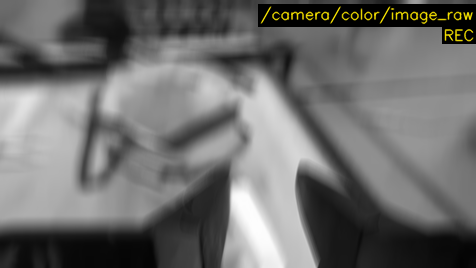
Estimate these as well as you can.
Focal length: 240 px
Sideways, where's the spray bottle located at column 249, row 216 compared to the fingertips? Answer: Left by 0.4 cm
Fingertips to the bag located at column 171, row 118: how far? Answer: 29.9 cm
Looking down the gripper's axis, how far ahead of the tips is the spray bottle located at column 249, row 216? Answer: 2.2 cm
